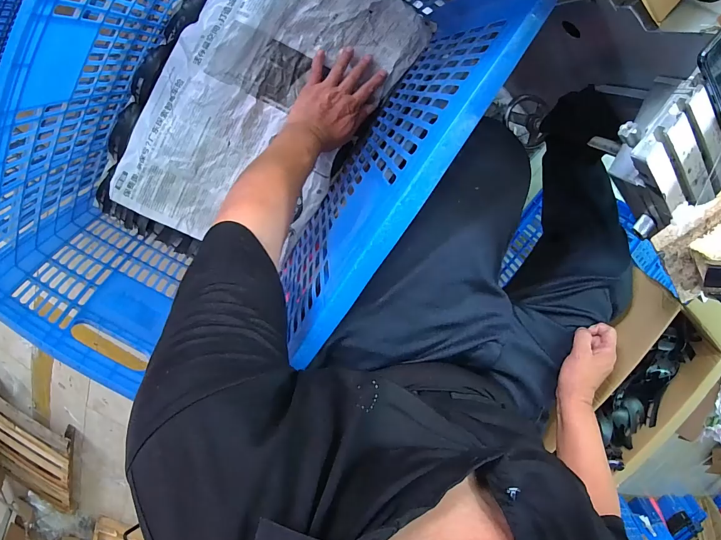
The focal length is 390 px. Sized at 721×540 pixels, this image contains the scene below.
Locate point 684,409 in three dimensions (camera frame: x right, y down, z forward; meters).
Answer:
(0.772, 0.342, 0.637)

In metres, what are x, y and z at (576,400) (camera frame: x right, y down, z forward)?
(0.291, 0.180, 0.445)

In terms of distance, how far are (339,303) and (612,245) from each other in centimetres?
42.0

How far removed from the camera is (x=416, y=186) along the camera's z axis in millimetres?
337

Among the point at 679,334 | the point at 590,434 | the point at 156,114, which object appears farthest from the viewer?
the point at 679,334

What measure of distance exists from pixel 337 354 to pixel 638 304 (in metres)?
0.507

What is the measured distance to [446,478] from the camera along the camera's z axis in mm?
209

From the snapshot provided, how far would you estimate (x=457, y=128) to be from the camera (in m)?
0.315

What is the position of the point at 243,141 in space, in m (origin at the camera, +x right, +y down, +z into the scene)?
(-0.193, -0.209, 0.587)

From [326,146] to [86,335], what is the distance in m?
1.125

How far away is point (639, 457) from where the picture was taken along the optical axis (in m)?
0.692

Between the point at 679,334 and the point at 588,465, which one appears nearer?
the point at 588,465

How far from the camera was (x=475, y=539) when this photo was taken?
19.3 centimetres

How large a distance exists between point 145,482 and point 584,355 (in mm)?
506

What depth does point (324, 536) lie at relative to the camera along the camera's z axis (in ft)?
0.528

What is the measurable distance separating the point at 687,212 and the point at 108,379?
63.3 centimetres

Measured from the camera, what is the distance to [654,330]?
1.619 ft

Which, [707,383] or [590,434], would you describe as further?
[707,383]

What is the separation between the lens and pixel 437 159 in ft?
1.077

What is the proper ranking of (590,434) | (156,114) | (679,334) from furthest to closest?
1. (679,334)
2. (156,114)
3. (590,434)

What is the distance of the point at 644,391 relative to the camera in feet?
2.240

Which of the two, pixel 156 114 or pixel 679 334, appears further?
pixel 679 334

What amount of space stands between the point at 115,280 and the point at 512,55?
24.94 inches
